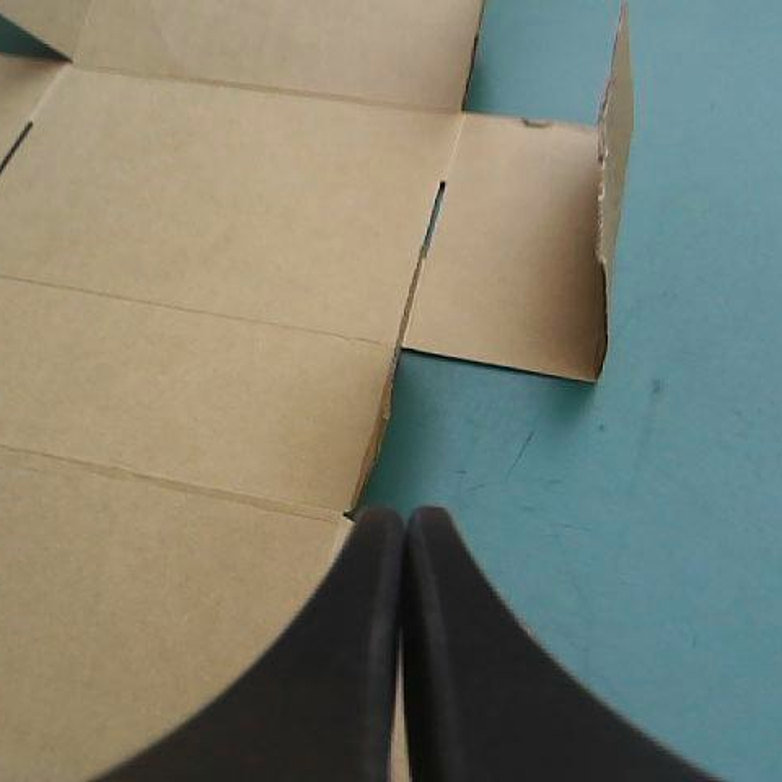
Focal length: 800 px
Left or right: where is the box at (x=199, y=228) relative to the jaws?
[A] left
[B] right
=> [A] left
The box at (x=199, y=228): still ahead of the fingertips after they advance 60 cm in the direction they face?
[A] Yes
[B] No
=> [B] No
